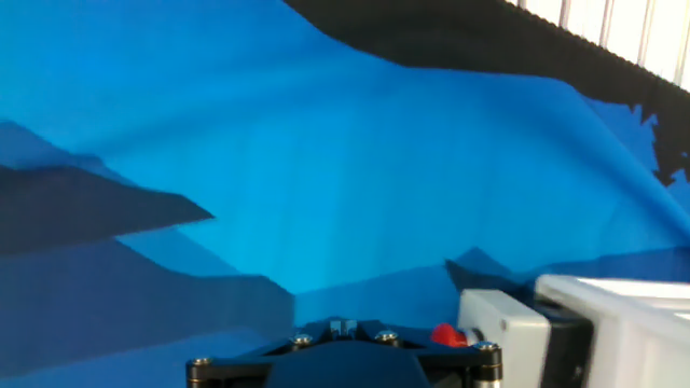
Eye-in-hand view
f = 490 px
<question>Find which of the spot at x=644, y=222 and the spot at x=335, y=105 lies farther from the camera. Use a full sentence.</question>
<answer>Measured from the camera, the farther of the spot at x=644, y=222 and the spot at x=335, y=105 is the spot at x=644, y=222.</answer>
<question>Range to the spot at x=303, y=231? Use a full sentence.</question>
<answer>The distance between the lens and the spot at x=303, y=231 is 14.6 in.</answer>
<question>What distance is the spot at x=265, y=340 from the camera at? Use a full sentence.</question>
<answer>Seen from the camera, the spot at x=265, y=340 lies at a depth of 14.6 in.</answer>
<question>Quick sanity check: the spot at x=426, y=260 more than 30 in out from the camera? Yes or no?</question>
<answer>no</answer>
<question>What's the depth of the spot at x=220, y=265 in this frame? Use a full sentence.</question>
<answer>The estimated depth of the spot at x=220, y=265 from the camera is 14.2 in.</answer>
